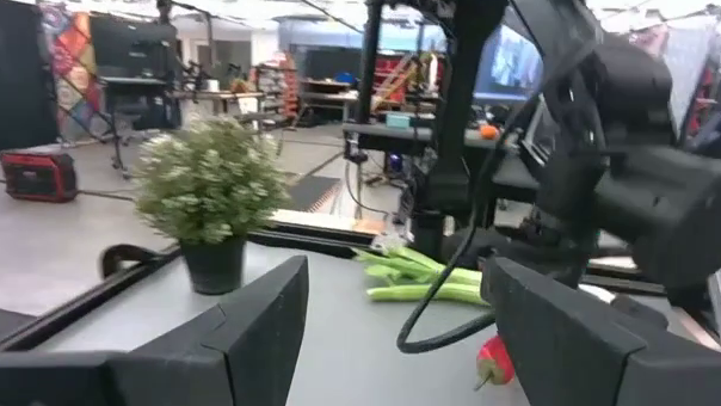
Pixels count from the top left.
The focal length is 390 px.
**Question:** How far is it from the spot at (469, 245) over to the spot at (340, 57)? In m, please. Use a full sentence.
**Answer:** A straight line from the spot at (469, 245) to the spot at (340, 57) would be 5.09 meters long.

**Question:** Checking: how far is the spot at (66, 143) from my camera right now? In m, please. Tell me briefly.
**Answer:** The spot at (66, 143) sits 4.50 meters from the camera.

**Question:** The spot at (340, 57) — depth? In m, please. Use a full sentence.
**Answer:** Seen from the camera, the spot at (340, 57) lies at a depth of 5.07 meters.

